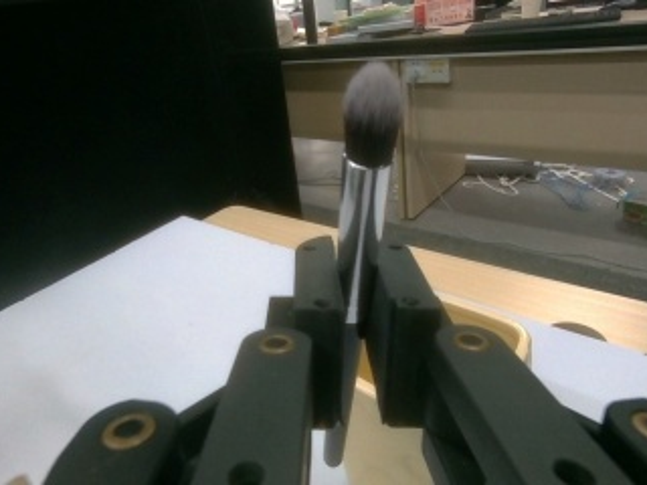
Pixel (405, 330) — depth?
I'd estimate 0.076 m.
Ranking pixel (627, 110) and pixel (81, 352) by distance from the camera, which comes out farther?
Pixel (627, 110) is more distant.
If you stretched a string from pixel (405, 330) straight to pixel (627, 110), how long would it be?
My estimate is 1.496 m.
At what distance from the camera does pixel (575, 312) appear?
About 0.421 m.
